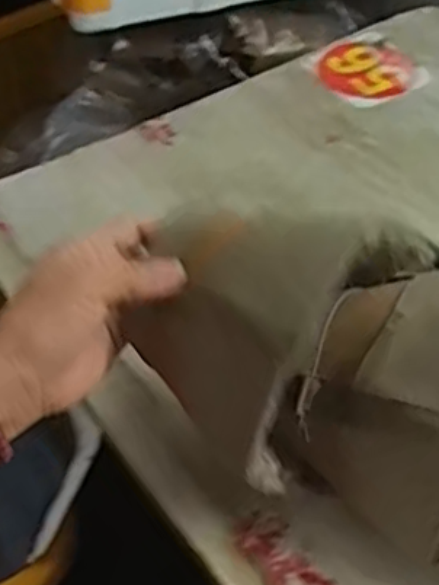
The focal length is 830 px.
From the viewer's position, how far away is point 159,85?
0.938 meters

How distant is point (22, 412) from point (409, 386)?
0.659 feet

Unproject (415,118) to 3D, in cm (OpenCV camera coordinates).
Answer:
(18.8, -16.8, 81.6)

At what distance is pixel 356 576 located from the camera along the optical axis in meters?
0.489

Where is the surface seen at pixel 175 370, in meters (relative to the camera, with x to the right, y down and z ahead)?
(-0.025, 0.044, 0.460)

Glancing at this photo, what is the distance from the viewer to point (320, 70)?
861 millimetres

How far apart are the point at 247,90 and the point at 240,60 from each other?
0.083m

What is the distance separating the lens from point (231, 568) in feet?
1.582

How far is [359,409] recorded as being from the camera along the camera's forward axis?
445 mm

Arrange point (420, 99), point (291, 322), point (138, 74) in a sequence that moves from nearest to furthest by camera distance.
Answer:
1. point (291, 322)
2. point (420, 99)
3. point (138, 74)

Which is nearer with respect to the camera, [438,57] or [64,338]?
[64,338]

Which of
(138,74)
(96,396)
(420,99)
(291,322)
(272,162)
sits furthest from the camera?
(138,74)

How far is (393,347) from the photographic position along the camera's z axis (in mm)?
442

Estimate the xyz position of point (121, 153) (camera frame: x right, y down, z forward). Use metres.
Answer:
(-0.091, -0.128, 0.760)

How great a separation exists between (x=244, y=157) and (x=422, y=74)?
234 millimetres

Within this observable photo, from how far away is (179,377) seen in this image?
0.462 metres

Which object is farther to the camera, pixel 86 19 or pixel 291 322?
pixel 86 19

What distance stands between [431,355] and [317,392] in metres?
0.062

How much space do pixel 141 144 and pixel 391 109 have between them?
0.827 feet

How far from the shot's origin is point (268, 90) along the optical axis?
0.834 m

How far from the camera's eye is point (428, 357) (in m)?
0.436

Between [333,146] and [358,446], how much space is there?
0.394 meters
